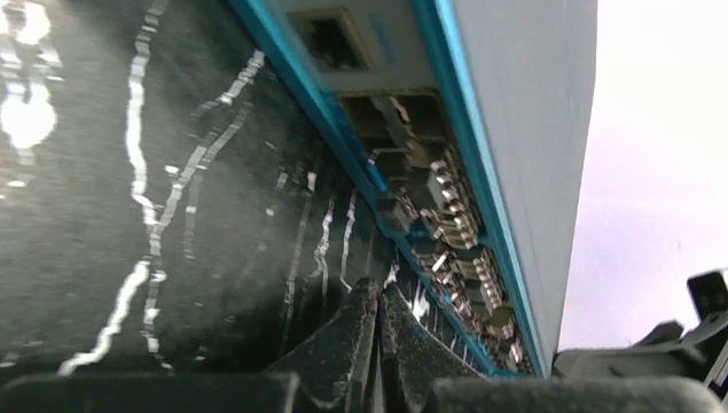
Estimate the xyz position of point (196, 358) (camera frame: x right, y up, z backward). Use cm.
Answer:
(-3.3, -3.0, -9.7)

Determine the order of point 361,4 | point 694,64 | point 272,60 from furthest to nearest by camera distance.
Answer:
point 694,64
point 272,60
point 361,4

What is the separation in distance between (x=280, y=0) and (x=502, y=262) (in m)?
0.102

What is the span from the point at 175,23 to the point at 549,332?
0.795ft

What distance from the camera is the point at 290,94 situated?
11.9 cm

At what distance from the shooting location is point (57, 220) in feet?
0.238

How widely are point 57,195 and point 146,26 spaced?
0.031 meters

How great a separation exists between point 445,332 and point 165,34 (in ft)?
0.632

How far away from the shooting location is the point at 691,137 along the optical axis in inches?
25.68

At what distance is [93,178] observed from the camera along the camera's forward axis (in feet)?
0.253

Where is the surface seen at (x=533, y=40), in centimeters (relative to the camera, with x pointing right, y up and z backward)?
(5.5, 5.4, -16.2)

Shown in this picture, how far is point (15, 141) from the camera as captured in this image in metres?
0.067

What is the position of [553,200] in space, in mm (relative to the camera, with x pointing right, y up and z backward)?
(90, 3, -231)

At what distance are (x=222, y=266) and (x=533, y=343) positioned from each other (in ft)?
0.561

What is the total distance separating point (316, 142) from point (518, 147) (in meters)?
0.062

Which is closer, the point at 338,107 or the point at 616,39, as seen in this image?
the point at 338,107

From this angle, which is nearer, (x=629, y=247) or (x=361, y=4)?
(x=361, y=4)

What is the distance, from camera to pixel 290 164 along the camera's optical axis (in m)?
0.122

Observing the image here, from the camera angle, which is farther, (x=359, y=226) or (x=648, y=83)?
(x=648, y=83)

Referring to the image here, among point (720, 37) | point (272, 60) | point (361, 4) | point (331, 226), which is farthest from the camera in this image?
point (720, 37)

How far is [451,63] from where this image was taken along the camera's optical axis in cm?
9.4

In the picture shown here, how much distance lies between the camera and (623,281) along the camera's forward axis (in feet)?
2.095

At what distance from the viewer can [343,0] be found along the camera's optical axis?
3.55 inches
